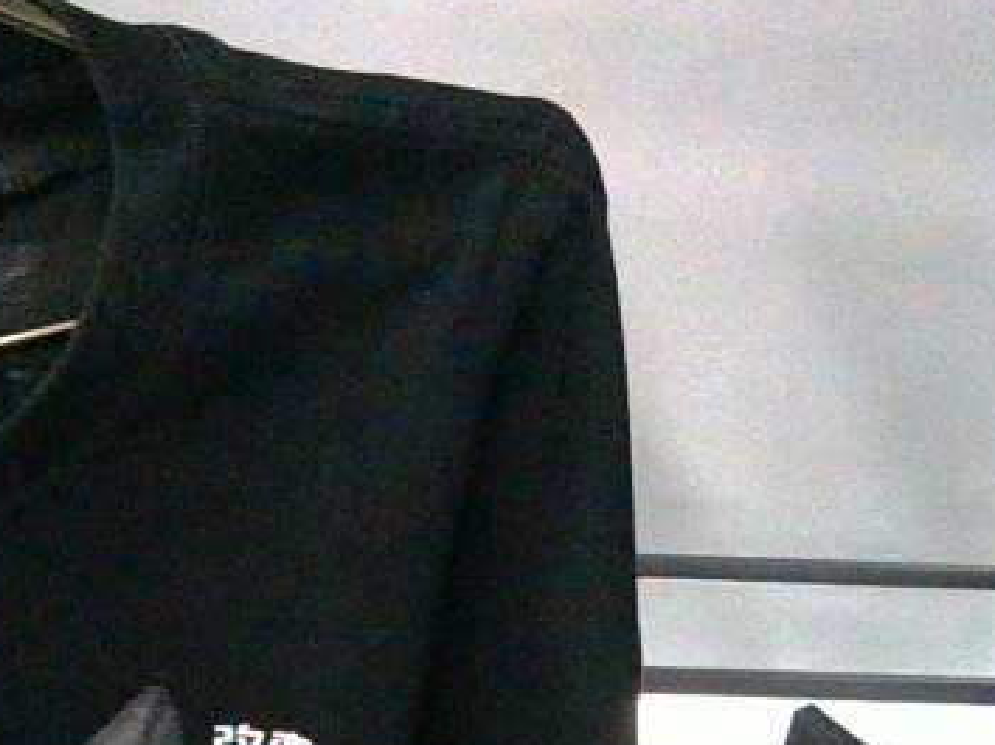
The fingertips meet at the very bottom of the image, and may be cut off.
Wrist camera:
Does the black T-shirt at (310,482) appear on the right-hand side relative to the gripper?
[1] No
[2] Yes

1

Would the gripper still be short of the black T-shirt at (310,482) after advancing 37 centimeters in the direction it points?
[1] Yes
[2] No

2

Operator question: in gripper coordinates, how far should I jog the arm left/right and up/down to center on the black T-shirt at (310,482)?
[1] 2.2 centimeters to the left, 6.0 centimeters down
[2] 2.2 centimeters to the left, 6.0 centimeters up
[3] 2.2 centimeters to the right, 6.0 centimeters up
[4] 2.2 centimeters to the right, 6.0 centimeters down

1

